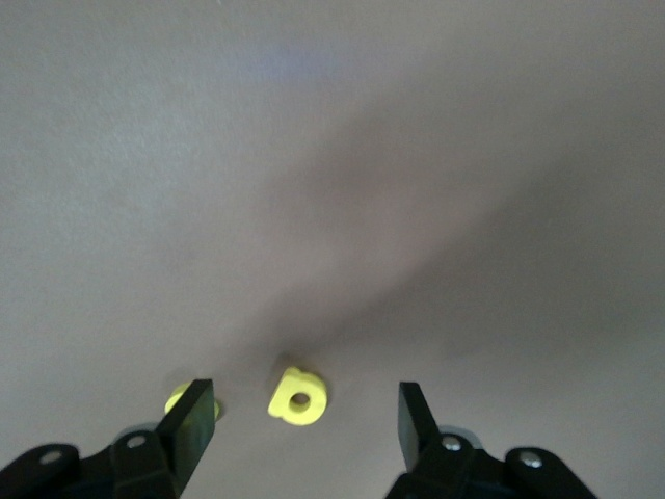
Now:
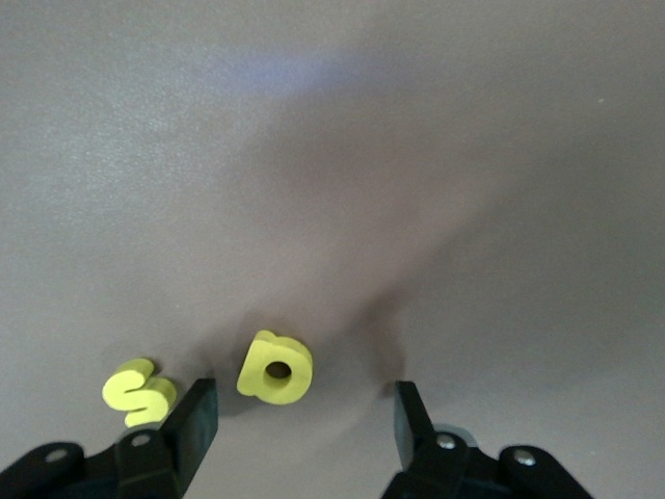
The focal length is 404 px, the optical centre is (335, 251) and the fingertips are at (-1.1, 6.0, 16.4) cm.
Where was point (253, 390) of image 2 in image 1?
[280, 413]
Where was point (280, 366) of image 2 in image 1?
[302, 396]
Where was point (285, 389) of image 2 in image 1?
[305, 412]
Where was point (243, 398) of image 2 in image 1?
[272, 419]
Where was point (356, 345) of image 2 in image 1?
[366, 370]
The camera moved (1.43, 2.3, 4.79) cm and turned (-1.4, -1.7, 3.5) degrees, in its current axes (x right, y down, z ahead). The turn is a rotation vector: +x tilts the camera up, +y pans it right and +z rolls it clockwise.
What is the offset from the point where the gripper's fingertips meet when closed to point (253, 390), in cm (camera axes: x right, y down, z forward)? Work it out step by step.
Same point in image 1: (280, 413)
Lens distortion: small
With the camera's turn undone = (280, 413) rotated by (1.4, 1.7, -3.5) degrees = (302, 404)
Disparity in x = 302 - 253 = 49 px
Pixels from centre = 302 - 335 = -33 px
Depth = (focal length * move right - pixels from centre * move ahead) / disparity = (404 * 1.43 - (-33) * 4.79) / 49 = (577.72 - (-158.07)) / 49 = 735.79 / 49 = 15.0 cm
Right of the camera = (x - centre x) * depth / focal length = (253 - 335) * 15.0 / 404 = -3.0 cm
Down from the camera = (y - centre y) * depth / focal length = (390 - 251) * 15.0 / 404 = 5.2 cm
Offset = (right, down, depth) - fingertips = (-3.0, 5.2, 15.0) - (-1.1, 6.0, 16.4) = (-1.9, -0.8, -1.4) cm
Would the fingertips close on that exact spot? yes
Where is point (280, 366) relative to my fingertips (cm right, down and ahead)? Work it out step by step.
Same point in image 1: (302, 396)
Lens distortion: small
With the camera's turn undone = (302, 396) rotated by (1.4, 1.7, -3.5) degrees = (323, 386)
Disparity in x = 323 - 280 = 43 px
Pixels from centre = 323 - 335 = -12 px
Depth = (focal length * move right - pixels from centre * move ahead) / disparity = (404 * 1.43 - (-12) * 4.79) / 43 = (577.72 - (-57.48)) / 43 = 635.2 / 43 = 14.8 cm
Right of the camera = (x - centre x) * depth / focal length = (280 - 335) * 14.8 / 404 = -2.0 cm
Down from the camera = (y - centre y) * depth / focal length = (366 - 251) * 14.8 / 404 = 4.2 cm
Offset = (right, down, depth) - fingertips = (-2.0, 4.2, 14.8) - (-1.1, 6.0, 16.4) = (-0.9, -1.8, -1.6) cm
Would the fingertips close on that exact spot? no
